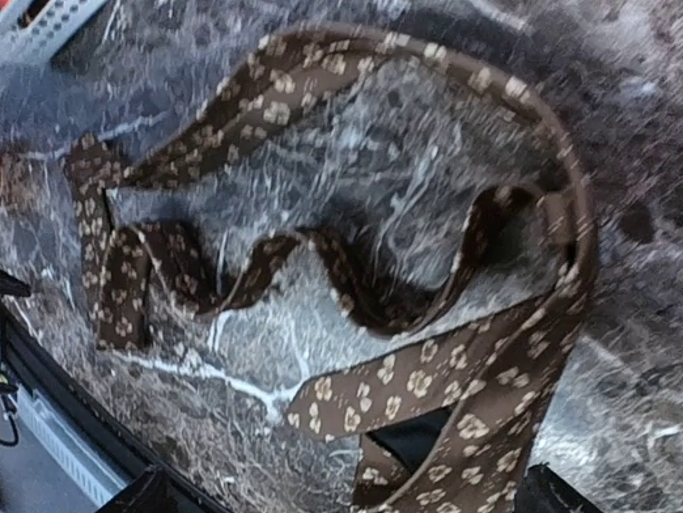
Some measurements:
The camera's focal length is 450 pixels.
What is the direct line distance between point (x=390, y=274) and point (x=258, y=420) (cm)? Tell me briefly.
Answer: Straight-line distance, point (x=390, y=274) to point (x=258, y=420): 11.9 centimeters.
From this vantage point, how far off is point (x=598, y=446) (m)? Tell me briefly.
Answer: Seen from the camera, point (x=598, y=446) lies at a depth of 0.157 meters.
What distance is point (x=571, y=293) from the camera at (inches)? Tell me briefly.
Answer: From where the picture was taken, point (x=571, y=293) is about 4.8 inches away.
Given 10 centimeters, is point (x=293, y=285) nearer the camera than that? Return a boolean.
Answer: False
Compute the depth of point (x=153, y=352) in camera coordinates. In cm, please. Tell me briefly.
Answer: From where the picture was taken, point (x=153, y=352) is about 28.7 centimeters away.
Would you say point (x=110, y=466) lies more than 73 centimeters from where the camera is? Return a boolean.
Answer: False
